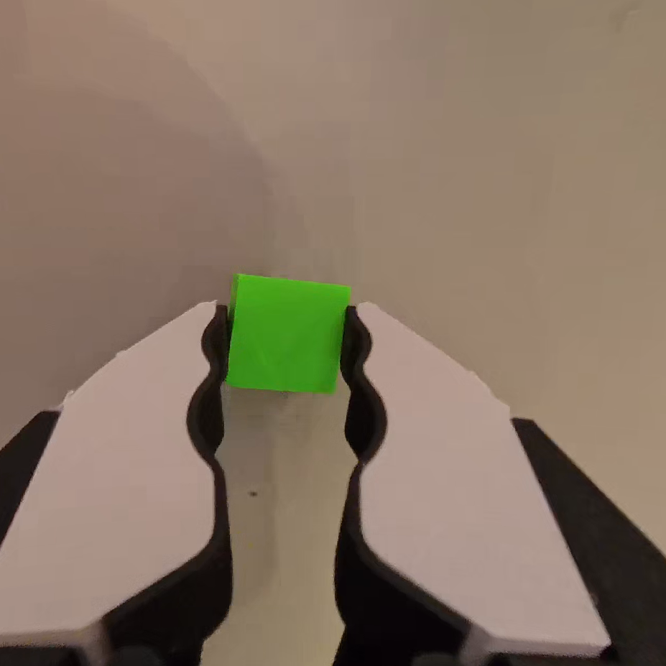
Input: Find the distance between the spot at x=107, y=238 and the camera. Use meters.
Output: 0.163 m, roughly.
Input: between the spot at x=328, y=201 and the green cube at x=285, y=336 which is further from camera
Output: Looks like the spot at x=328, y=201.
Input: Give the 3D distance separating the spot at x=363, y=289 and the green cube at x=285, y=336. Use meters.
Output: ~0.054 m
